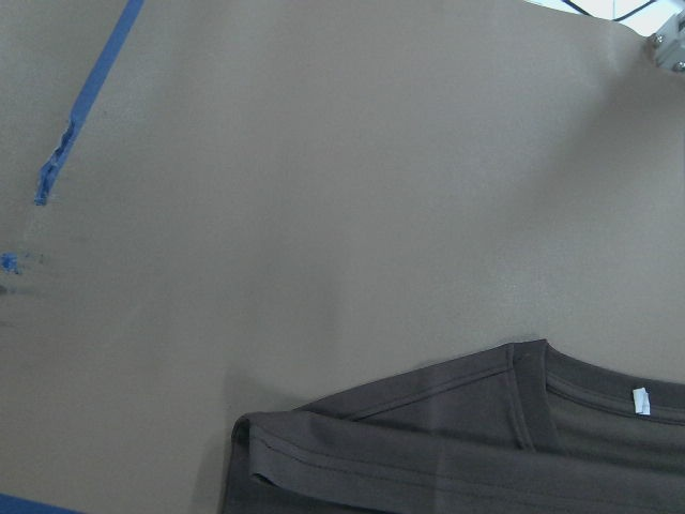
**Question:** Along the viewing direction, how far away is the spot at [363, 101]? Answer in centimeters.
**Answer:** 33.0 cm

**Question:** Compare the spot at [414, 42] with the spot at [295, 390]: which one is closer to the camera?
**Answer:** the spot at [295, 390]

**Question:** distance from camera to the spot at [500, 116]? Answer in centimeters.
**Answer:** 34.3 cm

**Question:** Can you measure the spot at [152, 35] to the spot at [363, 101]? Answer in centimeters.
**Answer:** 14.3 cm

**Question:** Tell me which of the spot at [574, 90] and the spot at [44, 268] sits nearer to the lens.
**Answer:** the spot at [44, 268]

